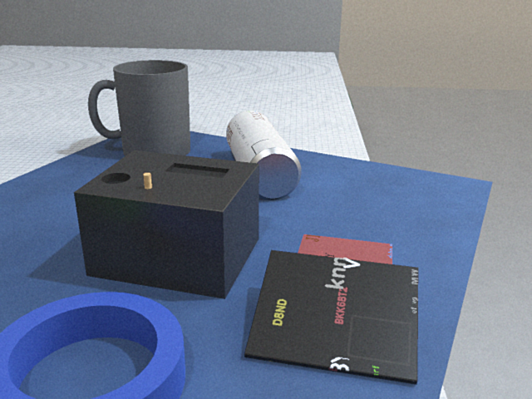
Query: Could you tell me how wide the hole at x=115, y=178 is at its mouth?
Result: 2.0cm.
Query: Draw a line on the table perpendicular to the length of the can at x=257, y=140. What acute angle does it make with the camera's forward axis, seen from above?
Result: 78°.
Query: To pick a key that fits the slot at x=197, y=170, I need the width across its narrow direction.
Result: 1.8cm.
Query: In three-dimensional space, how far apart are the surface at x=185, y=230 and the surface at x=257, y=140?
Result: 18.6cm.
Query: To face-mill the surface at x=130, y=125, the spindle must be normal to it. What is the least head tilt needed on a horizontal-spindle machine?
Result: 1°.
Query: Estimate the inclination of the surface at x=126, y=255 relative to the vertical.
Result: 0°.
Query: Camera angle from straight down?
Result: 65°.
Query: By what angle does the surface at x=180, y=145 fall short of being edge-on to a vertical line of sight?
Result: 1°.
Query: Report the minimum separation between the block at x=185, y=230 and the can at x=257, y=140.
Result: 6.3cm.
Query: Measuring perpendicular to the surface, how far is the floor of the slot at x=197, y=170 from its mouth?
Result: 0.4cm.
